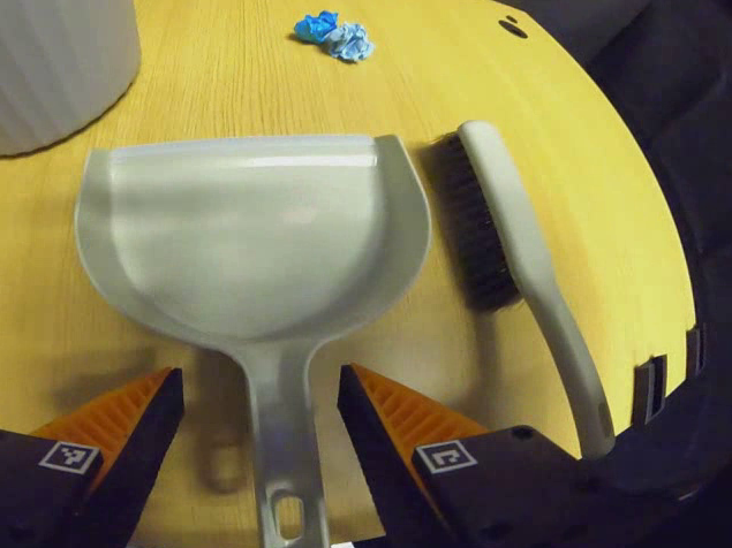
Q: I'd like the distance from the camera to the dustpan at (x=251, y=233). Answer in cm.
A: 18.6
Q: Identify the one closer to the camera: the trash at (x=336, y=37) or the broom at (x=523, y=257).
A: broom
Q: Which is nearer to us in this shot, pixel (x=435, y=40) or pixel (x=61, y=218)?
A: pixel (x=61, y=218)
